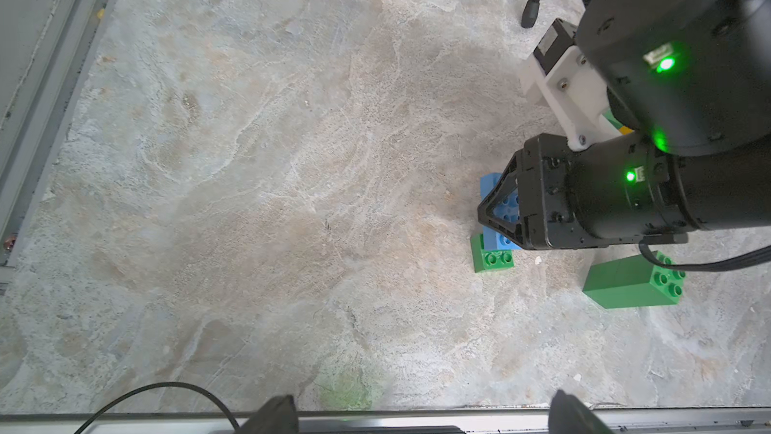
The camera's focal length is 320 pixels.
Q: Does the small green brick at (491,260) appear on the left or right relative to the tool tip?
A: Right.
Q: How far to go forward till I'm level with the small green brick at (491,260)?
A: About 7 in.
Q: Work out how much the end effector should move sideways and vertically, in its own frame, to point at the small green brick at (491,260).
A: Right 2 in and down 3 in.
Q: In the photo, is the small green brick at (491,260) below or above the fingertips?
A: Above.
